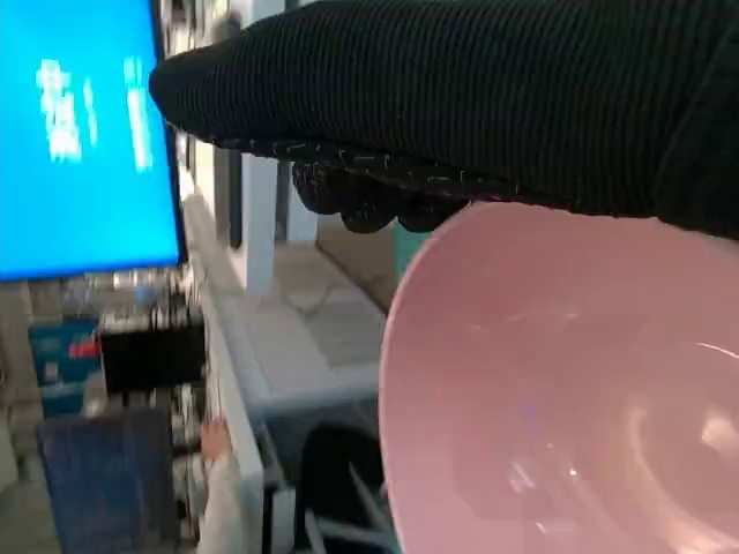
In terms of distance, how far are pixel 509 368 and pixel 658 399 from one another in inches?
1.74

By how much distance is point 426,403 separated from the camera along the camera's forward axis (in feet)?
0.52

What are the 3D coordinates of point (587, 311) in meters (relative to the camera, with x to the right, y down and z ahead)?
(0.067, 0.011, 0.142)

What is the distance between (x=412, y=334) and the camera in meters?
0.15

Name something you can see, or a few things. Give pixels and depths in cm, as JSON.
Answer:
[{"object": "bowl", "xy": [566, 394], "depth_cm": 15.9}]

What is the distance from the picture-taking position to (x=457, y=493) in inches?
6.17

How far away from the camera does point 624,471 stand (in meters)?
0.15

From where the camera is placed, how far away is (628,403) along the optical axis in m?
0.15

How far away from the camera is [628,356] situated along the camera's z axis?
0.466 feet

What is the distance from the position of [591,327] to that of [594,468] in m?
0.05

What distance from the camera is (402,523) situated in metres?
0.16

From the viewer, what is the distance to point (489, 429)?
0.16 meters

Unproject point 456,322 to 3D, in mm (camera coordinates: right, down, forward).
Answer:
(29, 16, 152)

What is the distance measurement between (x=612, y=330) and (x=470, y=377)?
0.05 m
